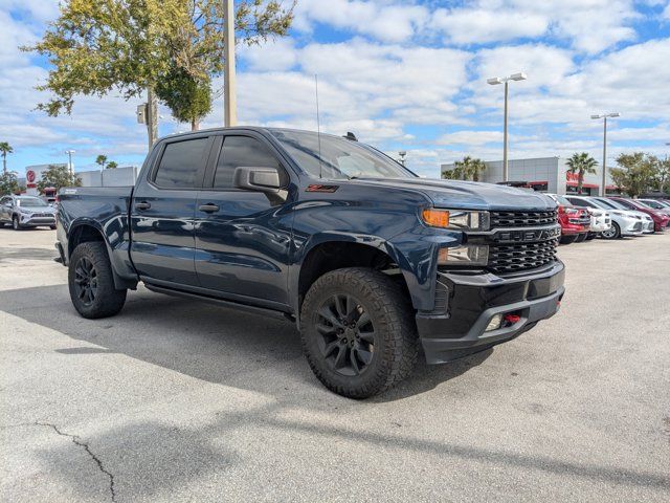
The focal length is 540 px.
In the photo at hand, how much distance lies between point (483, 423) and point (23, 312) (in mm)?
5481

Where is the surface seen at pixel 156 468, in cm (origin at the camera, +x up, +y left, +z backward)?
(-110, 90, -272)

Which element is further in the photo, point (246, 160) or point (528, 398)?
point (246, 160)

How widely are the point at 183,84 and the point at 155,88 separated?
558 mm

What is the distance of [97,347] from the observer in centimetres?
486

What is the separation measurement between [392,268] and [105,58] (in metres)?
8.36

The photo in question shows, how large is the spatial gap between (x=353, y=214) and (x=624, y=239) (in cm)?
1874

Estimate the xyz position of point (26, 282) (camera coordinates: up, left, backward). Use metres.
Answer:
(-0.49, 4.92, -8.62)

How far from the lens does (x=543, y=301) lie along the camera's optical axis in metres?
3.73

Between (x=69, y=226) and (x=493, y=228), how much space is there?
484 centimetres

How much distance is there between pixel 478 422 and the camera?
3303 mm

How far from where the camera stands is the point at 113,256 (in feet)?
18.2

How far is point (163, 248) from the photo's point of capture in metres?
4.95

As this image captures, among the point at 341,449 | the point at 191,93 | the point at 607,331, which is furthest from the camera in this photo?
the point at 191,93

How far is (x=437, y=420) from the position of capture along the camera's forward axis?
3.33 m

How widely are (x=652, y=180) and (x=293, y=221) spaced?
65612 mm

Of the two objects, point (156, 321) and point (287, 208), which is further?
point (156, 321)

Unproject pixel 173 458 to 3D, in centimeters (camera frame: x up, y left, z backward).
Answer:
(-108, 85, -283)

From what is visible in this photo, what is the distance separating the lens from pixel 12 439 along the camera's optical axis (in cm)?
304

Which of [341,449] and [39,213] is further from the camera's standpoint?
[39,213]

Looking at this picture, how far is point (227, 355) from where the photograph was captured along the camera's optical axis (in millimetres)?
4629

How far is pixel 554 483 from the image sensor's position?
262 centimetres

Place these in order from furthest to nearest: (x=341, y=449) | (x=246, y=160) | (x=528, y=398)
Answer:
(x=246, y=160) > (x=528, y=398) > (x=341, y=449)
